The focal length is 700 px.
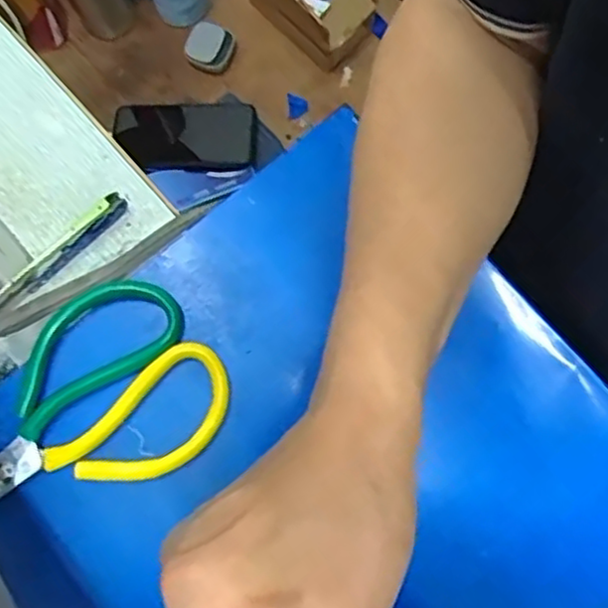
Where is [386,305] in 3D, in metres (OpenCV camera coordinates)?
(0.032, 0.000, 0.270)

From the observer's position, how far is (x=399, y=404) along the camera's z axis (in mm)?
259

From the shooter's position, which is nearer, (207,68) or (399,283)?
(399,283)

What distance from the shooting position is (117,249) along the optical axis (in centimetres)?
42.5

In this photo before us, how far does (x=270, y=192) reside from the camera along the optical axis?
40.3cm

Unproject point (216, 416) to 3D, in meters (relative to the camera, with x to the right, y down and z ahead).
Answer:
(-0.047, 0.060, 0.381)

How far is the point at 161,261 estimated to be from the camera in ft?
1.304

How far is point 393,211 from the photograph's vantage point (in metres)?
0.291

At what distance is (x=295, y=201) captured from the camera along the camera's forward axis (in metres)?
0.405

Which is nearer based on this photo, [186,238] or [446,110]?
[446,110]

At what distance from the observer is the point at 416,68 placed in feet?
1.045

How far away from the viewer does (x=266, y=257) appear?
0.403 m

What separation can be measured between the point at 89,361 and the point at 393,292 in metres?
0.196

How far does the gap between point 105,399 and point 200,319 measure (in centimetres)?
6.7

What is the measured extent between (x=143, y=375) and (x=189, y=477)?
60 mm

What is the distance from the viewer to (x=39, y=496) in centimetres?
38.2

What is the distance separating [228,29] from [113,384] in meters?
0.602

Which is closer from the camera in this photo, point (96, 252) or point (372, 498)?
point (372, 498)

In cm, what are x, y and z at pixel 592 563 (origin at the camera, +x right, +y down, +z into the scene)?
(16.4, 14.7, 40.3)

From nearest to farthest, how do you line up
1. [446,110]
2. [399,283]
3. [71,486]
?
[399,283]
[446,110]
[71,486]

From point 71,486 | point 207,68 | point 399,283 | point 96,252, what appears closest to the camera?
point 399,283

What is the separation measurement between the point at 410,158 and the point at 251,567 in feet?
0.581

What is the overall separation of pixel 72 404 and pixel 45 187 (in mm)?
142
